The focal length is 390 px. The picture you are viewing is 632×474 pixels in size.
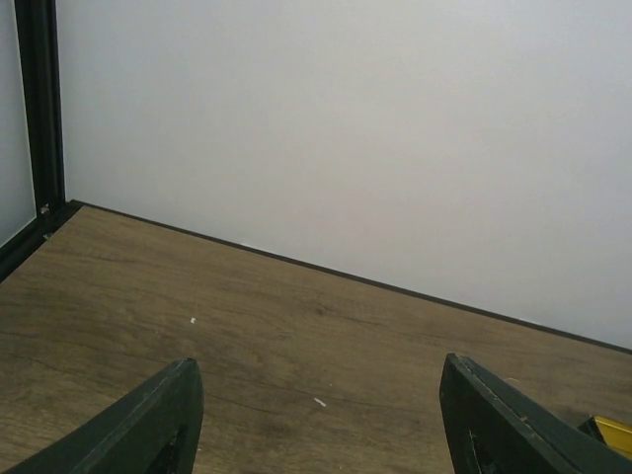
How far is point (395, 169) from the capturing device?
22.63 inches

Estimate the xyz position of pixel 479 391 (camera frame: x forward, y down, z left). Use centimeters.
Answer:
(7.2, 2.8, -3.0)

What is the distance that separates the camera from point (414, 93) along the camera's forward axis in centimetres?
51.3

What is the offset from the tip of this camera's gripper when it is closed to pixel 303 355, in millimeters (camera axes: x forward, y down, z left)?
(393, 111, 21)

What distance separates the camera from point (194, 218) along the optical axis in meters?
0.63

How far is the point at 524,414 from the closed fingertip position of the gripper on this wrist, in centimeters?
4.7

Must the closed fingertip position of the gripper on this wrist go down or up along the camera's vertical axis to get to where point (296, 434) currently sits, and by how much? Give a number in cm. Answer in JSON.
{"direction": "down", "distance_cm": 16.9}

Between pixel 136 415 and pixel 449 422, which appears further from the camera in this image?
pixel 449 422

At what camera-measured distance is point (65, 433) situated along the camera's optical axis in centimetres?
33.6

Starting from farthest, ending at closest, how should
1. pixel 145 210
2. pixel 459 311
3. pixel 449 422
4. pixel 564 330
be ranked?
pixel 564 330 > pixel 459 311 > pixel 145 210 > pixel 449 422

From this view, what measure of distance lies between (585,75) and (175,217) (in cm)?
61.9

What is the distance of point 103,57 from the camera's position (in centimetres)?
49.3

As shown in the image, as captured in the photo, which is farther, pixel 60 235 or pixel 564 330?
pixel 564 330

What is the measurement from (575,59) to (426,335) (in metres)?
0.42

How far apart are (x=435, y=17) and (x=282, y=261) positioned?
414mm

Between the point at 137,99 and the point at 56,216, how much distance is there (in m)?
0.23

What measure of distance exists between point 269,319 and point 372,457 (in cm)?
20.8

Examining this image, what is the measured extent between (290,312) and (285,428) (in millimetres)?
168

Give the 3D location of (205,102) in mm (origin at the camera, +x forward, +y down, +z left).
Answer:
(523, -187, 155)

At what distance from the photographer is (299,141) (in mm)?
552

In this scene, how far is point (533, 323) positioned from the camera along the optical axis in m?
0.75

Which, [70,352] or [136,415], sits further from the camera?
[70,352]

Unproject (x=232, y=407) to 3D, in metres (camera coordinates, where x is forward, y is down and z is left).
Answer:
(0.405, 0.175, 0.092)

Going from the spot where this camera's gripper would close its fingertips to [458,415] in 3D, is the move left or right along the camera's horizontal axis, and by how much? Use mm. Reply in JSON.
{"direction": "right", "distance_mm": 30}

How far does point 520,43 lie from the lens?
18.78 inches

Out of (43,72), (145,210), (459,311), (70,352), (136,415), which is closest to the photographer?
(136,415)

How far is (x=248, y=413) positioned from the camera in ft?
1.33
